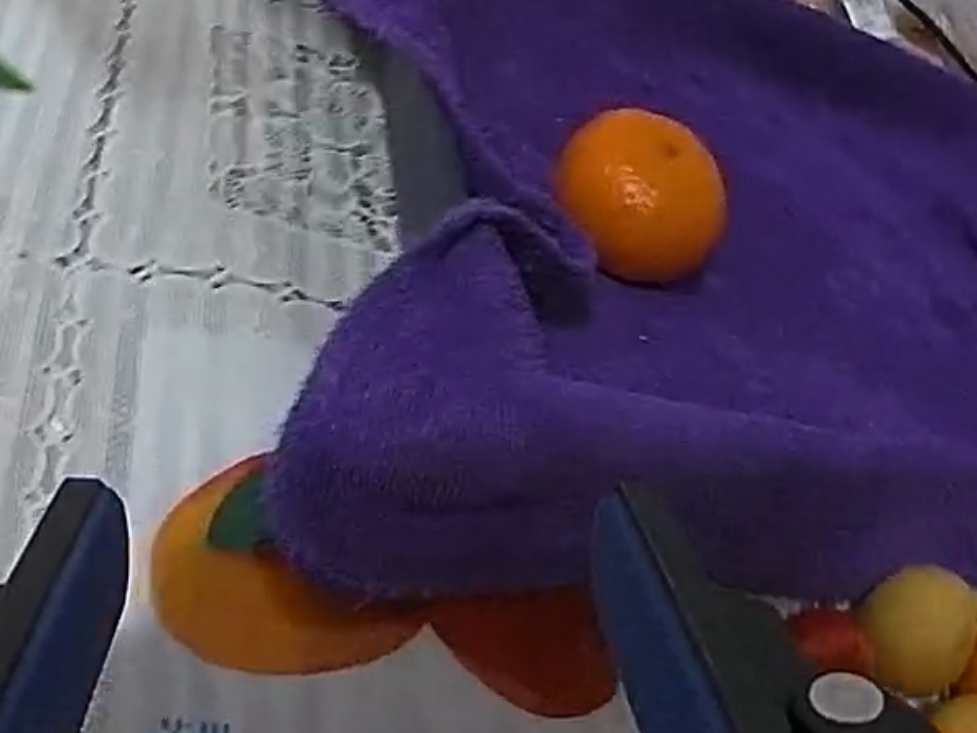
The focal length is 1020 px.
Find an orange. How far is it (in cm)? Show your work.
Location: (636, 182)
Edges: (594, 117), (696, 270)
Size in the image = sqrt((696 - 594)^2 + (270 - 117)^2) = 184 px
Actual size ≈ 4.3 cm
Distance = focal length * actual size / size in the image = 1020 * 4.3 / 184 = 23.8 cm
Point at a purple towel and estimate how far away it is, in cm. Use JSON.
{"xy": [865, 397], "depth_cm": 23.3}
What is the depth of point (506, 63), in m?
0.289
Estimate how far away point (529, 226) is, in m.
0.177
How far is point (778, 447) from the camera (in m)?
0.159
